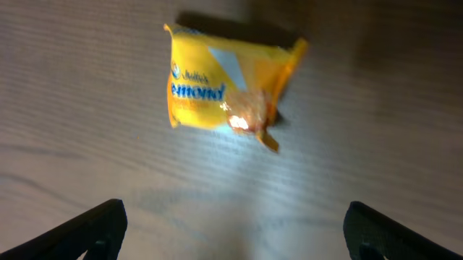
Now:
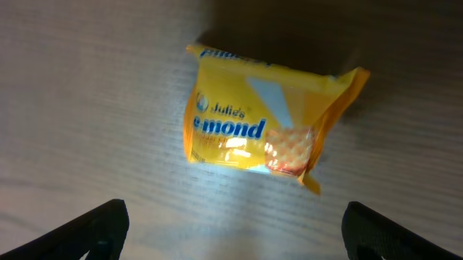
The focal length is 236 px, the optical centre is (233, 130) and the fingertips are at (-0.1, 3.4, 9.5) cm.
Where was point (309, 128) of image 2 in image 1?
[261, 91]
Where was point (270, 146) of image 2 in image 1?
[230, 108]
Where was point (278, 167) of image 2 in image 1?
[238, 126]
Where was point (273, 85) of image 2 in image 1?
[230, 54]
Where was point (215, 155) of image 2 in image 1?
[189, 116]
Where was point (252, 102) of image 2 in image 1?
[214, 69]
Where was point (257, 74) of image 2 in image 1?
[217, 45]
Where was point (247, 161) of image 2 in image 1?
[215, 121]
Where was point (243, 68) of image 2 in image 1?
[206, 41]
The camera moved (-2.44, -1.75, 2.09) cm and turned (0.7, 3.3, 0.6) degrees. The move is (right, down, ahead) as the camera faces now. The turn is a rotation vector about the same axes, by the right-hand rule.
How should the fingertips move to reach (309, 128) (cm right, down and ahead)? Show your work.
In image 1: (261, 91)
Lens distortion: small
Corrected for the turn = (261, 91) rotated by (-0.7, -3.3, -0.6) degrees = (247, 94)
Parallax in x = 247 − 309 = -62 px
Pixels from centre = 247 − 233 = 14 px
Depth = (focal length × move right − pixels from centre × move ahead) / parallax = (236 × (-2.44) − 14 × 2.09) / (-62) = (-575.84 − 29.26) / (-62) = -605.1 / (-62) = 9.8 cm
Right of the camera = (x − centre x) × depth / focal length = (309 − 233) × 9.8 / 236 = 3.2 cm
Down from the camera = (y − centre y) × depth / focal length = (128 − 130) × 9.8 / 236 = -0.1 cm
From the fingertips = (right, down, depth) − fingertips = (3.2, -0.1, 9.8) − (-0.1, 3.4, 9.5) = (3.3, -3.5, 0.3) cm
Would closing now pinch that exact spot? no
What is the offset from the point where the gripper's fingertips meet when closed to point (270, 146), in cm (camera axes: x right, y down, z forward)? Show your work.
In image 1: (230, 108)
Lens distortion: small
Corrected for the turn = (230, 108) rotated by (-0.7, -3.3, -0.6) degrees = (216, 111)
Parallax in x = 216 − 270 = -54 px
Pixels from centre = 216 − 233 = -17 px
Depth = (focal length × move right − pixels from centre × move ahead) / parallax = (236 × (-2.44) − (-17) × 2.09) / (-54) = (-575.84 − (-35.53)) / (-54) = -540.31 / (-54) = 10.0 cm
Right of the camera = (x − centre x) × depth / focal length = (270 − 233) × 10.0 / 236 = 1.6 cm
Down from the camera = (y − centre y) × depth / focal length = (146 − 130) × 10.0 / 236 = 0.7 cm
From the fingertips = (right, down, depth) − fingertips = (1.6, 0.7, 10.0) − (-0.1, 3.4, 9.5) = (1.7, -2.7, 0.5) cm
Would closing now pinch that exact spot? no
